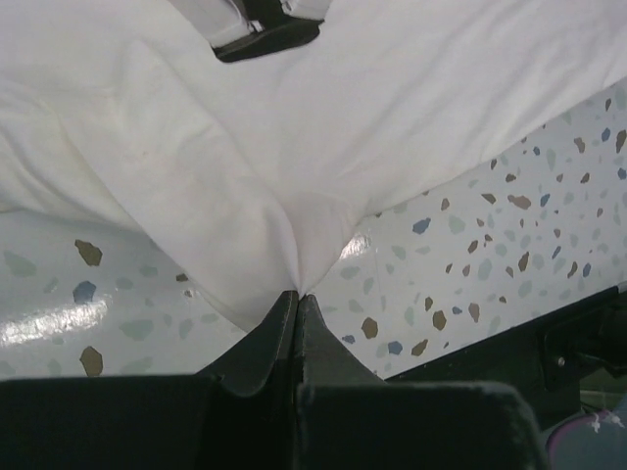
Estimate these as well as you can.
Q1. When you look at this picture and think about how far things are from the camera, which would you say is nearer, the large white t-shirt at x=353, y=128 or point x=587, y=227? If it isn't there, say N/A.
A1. the large white t-shirt at x=353, y=128

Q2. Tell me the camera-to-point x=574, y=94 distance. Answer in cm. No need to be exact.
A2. around 35cm

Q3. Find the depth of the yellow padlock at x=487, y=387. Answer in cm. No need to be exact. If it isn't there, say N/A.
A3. N/A

